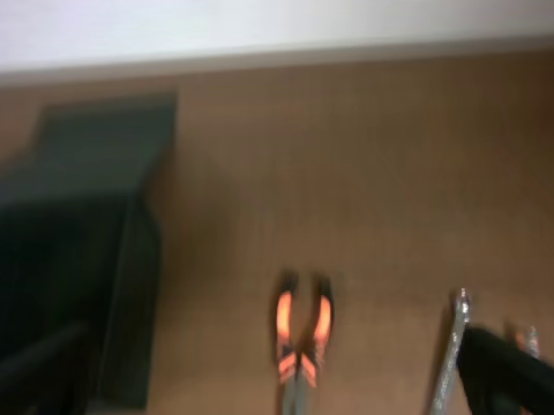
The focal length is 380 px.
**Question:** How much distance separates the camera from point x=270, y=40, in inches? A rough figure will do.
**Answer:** 23 inches

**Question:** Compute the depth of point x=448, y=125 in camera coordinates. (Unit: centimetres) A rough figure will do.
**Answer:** 49 centimetres

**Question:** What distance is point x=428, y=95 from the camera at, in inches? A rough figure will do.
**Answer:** 21 inches

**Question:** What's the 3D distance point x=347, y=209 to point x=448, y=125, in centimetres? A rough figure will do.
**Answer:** 19 centimetres

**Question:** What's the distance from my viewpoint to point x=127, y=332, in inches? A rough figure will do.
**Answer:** 12 inches

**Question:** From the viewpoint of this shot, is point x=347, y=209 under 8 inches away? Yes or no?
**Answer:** no

